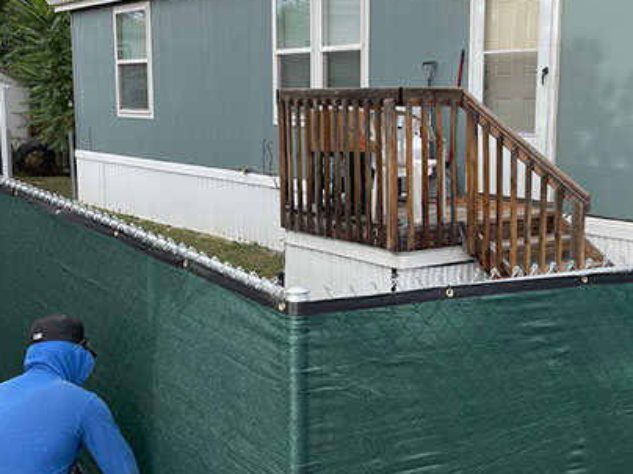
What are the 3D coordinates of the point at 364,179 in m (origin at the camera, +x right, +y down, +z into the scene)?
(0.30, -0.36, 5.77)

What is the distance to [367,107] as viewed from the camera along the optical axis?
220 inches

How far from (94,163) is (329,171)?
8.99 metres

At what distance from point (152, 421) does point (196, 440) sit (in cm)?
35

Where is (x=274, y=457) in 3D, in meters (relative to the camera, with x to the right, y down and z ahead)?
(-0.11, 0.58, 2.44)

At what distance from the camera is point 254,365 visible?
2.50m

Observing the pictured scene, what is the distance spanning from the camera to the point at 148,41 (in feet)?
40.6

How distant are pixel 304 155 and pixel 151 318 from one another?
11.2 ft

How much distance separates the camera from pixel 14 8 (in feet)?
79.7

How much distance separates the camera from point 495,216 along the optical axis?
18.8 feet

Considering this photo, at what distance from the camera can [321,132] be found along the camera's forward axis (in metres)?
6.03

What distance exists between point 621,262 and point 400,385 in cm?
421

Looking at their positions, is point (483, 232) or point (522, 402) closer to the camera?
point (522, 402)

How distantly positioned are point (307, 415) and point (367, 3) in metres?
6.58

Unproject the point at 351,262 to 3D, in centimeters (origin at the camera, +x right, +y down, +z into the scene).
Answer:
(23, 16, 604)

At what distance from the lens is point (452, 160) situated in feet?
17.7

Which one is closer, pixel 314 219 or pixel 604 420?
pixel 604 420

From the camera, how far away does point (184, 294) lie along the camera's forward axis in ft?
9.51

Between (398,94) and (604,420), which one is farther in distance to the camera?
(398,94)

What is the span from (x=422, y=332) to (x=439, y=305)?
92mm

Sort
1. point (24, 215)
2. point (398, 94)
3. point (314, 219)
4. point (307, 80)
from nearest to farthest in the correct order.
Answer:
point (24, 215) → point (398, 94) → point (314, 219) → point (307, 80)

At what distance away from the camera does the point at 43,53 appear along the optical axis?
20023 millimetres

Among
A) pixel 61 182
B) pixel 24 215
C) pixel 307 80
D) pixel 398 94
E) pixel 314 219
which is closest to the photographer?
pixel 24 215
